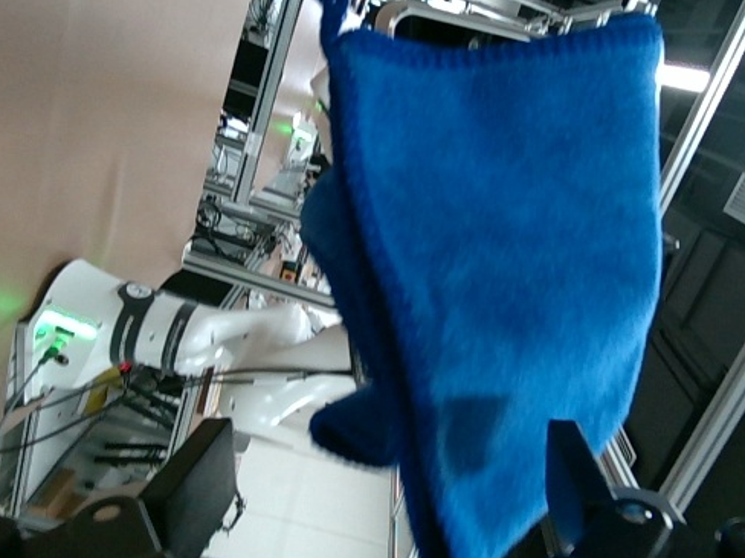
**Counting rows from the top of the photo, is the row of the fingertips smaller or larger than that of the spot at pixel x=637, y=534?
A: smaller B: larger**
A

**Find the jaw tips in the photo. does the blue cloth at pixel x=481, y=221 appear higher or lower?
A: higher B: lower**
A

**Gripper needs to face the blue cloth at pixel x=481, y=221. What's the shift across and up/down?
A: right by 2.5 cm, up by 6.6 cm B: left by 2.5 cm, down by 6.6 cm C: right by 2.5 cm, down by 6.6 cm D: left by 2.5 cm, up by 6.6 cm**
A

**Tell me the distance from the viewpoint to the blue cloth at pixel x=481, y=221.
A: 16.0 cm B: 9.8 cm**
A

